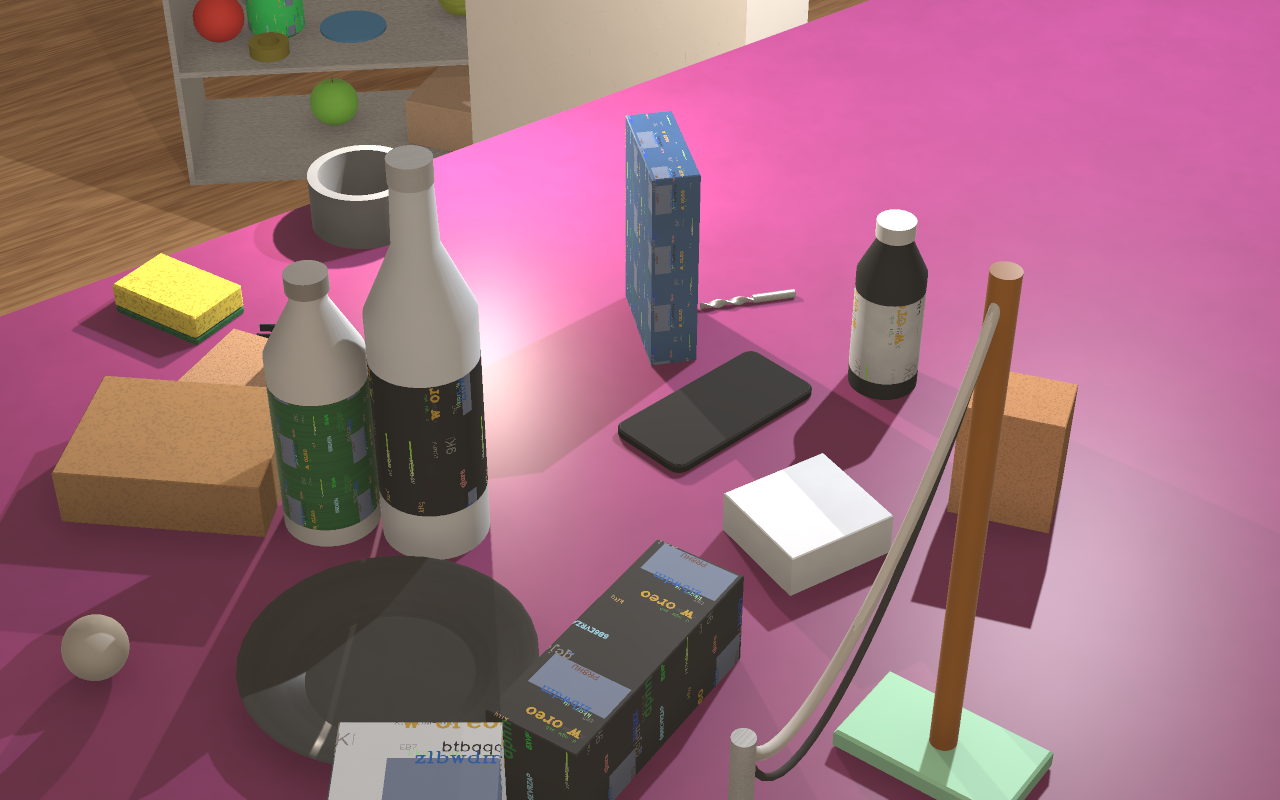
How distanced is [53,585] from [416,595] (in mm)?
253

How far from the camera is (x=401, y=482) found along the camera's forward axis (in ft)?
4.509

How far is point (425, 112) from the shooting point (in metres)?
3.060

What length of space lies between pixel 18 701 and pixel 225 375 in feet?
1.077

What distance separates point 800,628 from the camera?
4.455 feet

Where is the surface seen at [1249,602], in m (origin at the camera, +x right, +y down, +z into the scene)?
(0.415, 0.138, 1.379)

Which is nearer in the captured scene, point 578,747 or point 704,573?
point 578,747

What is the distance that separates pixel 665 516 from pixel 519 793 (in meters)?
0.290

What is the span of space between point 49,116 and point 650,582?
2.193 meters

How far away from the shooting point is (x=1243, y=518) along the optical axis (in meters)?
1.450

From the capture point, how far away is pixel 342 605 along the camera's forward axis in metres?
1.359

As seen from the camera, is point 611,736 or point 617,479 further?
point 617,479

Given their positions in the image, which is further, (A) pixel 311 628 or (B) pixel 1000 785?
(A) pixel 311 628

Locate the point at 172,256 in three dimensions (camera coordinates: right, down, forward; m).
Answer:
(-0.397, -0.122, 1.719)

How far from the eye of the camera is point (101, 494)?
55.99 inches

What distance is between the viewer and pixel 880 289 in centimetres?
150.2

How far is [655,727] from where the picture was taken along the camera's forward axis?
4.107 feet
